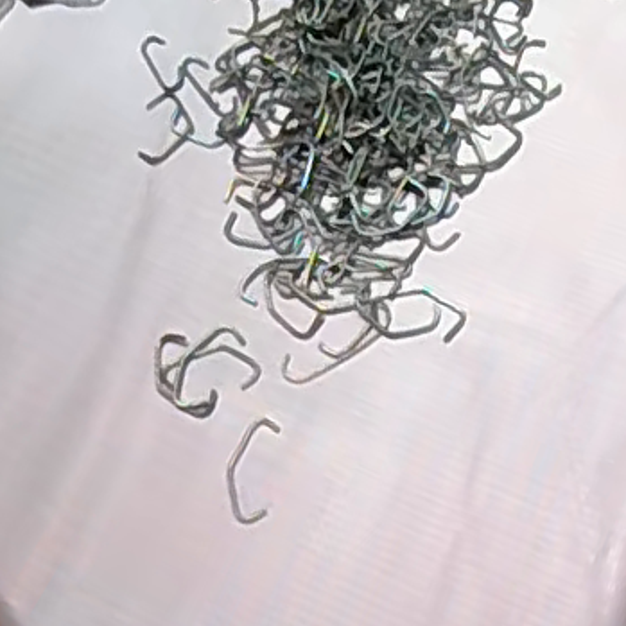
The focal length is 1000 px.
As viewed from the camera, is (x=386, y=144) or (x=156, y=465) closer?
(x=156, y=465)

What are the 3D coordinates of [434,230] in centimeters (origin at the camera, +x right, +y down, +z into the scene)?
(5.2, -3.5, 41.9)

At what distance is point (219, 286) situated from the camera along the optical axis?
42.1cm

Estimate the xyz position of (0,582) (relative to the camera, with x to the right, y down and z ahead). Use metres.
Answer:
(-0.109, 0.094, 0.380)

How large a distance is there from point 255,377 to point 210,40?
177 mm

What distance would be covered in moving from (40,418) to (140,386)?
4.0 cm

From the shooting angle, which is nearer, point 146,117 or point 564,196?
point 564,196

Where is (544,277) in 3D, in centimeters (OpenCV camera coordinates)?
(9.5, -1.4, 40.4)

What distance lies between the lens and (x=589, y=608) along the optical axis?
1.149ft

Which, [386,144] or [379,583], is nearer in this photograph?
[379,583]

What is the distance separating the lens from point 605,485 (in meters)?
0.36

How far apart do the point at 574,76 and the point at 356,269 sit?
14.1 centimetres

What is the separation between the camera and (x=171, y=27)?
487mm

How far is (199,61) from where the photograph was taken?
1.554 ft

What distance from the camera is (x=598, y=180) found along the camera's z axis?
1.389 ft

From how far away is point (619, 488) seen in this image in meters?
0.36

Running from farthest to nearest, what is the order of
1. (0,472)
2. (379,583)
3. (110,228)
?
1. (110,228)
2. (0,472)
3. (379,583)

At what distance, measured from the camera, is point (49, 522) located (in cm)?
38.8

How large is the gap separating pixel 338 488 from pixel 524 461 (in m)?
0.07

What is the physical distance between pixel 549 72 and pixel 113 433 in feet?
0.81

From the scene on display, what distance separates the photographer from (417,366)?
1.290 ft

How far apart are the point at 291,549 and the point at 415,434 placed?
6.1 centimetres

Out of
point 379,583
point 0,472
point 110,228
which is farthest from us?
point 110,228
